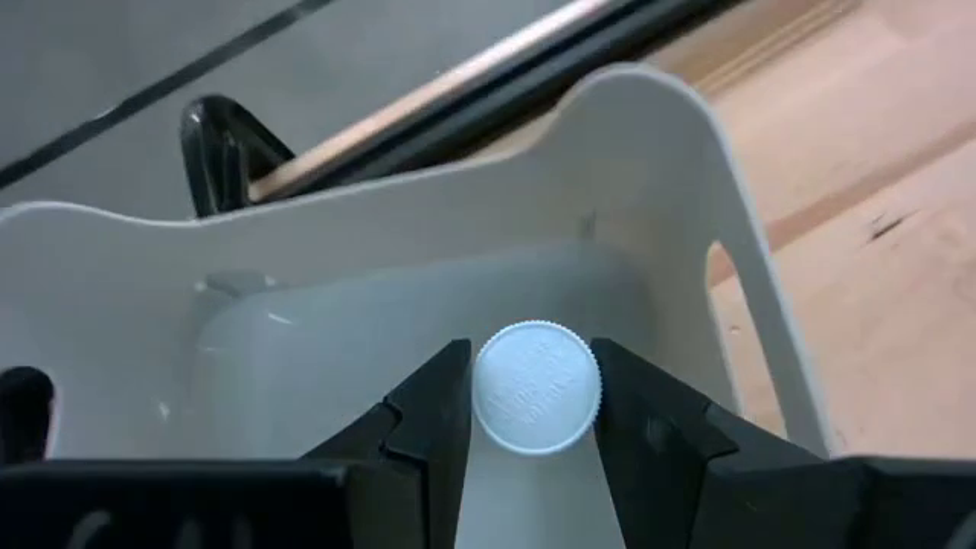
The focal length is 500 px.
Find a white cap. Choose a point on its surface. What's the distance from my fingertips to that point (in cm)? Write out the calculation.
Where the fingertips would meet: at (537, 365), depth ≈ 11.0 cm
White cap: at (537, 371), depth ≈ 9.2 cm
Ahead = object depth - fingertip depth = 9.2 - 11.0 = -1.8 cm
Right of the fingertips ≈ -0.1 cm
Down from the fingertips ≈ -0.2 cm
Straight-line distance = √(ahead² + right² + down²) = √((-1.8)² + (-0.1)² + (-0.2)²) = 1.8 cm
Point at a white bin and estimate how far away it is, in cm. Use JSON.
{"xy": [221, 330], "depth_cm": 18.5}
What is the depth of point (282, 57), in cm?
143.7
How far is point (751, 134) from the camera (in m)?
0.182
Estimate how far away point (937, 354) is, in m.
0.149
